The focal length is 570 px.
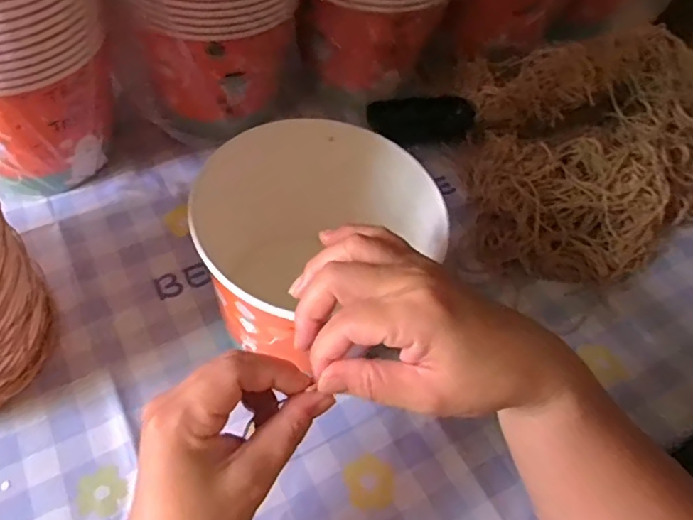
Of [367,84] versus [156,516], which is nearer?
[156,516]

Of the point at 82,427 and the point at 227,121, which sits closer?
the point at 82,427

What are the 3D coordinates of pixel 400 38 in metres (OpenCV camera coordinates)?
(0.053, -0.222, 0.556)

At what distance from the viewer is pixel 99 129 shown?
49.5cm

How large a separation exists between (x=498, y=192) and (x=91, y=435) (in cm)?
38.9

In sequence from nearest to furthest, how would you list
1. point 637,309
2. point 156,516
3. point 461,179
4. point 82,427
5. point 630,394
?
1. point 156,516
2. point 82,427
3. point 630,394
4. point 637,309
5. point 461,179

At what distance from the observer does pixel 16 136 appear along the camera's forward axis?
438mm

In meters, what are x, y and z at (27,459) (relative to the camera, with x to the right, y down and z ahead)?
(-0.218, 0.135, 0.382)

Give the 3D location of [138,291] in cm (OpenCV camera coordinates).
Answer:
(-17.5, 2.6, 46.6)

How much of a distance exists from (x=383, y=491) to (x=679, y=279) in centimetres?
35.3

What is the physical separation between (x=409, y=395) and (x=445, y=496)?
0.162 meters

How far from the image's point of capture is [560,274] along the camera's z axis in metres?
0.530

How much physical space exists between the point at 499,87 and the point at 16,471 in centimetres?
55.7

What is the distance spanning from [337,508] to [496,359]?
0.184 metres

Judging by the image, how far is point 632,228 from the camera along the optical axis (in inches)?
21.84

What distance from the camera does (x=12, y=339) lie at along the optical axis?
38.1cm

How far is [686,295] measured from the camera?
1.813 ft

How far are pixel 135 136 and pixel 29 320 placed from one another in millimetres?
231

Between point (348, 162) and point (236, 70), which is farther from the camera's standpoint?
point (236, 70)

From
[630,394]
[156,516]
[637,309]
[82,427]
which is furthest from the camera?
[637,309]

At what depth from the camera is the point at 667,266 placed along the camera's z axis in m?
0.567

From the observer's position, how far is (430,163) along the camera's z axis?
24.21 inches

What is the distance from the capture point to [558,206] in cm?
52.8
